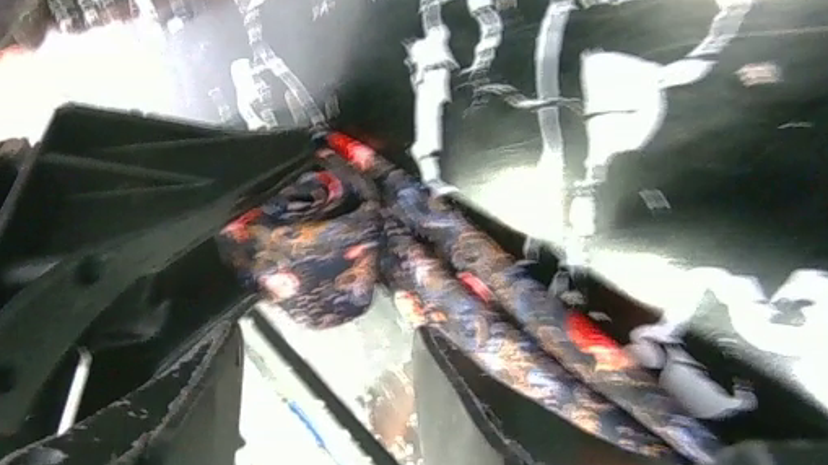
the patterned fabric at [355, 225] range from camera ... 18.4 centimetres
lateral gap to the patterned fabric at [355, 225] ... right by 0.8 centimetres
